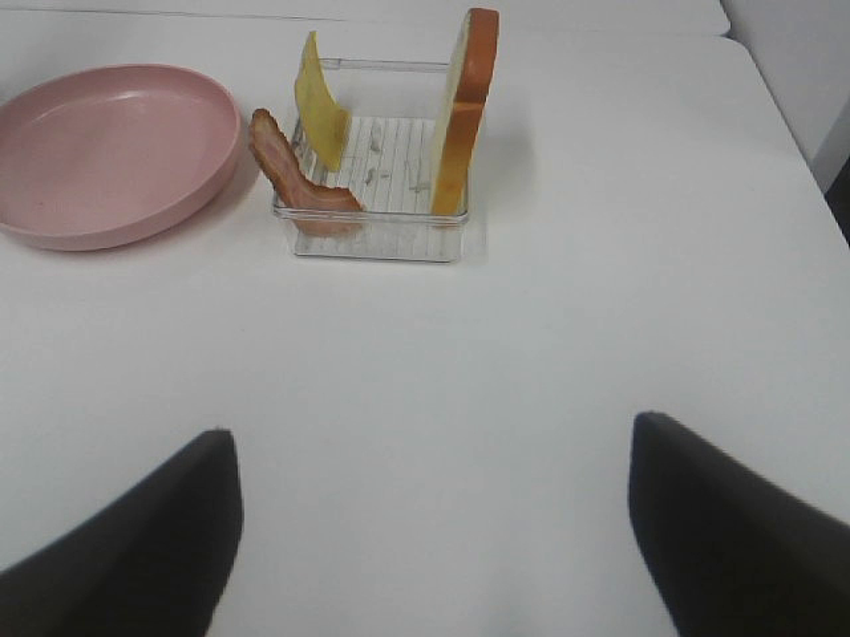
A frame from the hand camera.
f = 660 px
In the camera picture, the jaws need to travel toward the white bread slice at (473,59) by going up.
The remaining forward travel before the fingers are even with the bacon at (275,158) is 341mm.
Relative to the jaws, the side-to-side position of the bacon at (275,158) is 91mm to the left.
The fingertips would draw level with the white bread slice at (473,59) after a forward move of 330mm.
